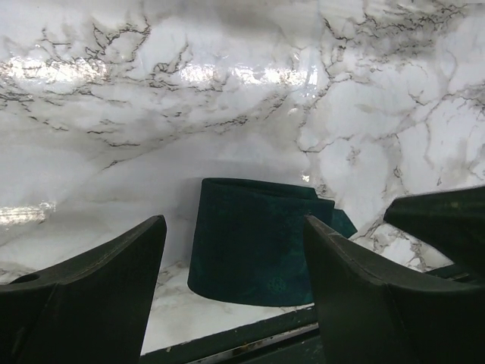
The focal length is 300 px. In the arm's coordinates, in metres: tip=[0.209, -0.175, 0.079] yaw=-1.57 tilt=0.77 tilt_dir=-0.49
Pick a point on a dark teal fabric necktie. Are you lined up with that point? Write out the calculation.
Dark teal fabric necktie: at (248, 255)
Where the gripper would land if it went straight down: (211, 206)
Offset right in the image ≈ 0.017 m
Offset up in the image ≈ -0.028 m
Image right, in the arm's axes = (cos(yaw), sin(yaw)) = (cos(-1.57), sin(-1.57)) = (0.001, -1.000)
Image up, in the arm's axes = (-sin(yaw), cos(yaw)) = (1.000, 0.001)
Move = offset right * image right + offset up * image up = 0.017 * (0.001, -1.000) + (-0.028) * (1.000, 0.001) = (-0.028, -0.017) m
New position = tip + move = (0.209, -0.175) + (-0.028, -0.017) = (0.181, -0.192) m
Length of the move = sqrt((-0.028)^2 + (-0.017)^2) = 0.033 m
Lined up (within 0.02 m)? 0.033 >= 0.02, so no
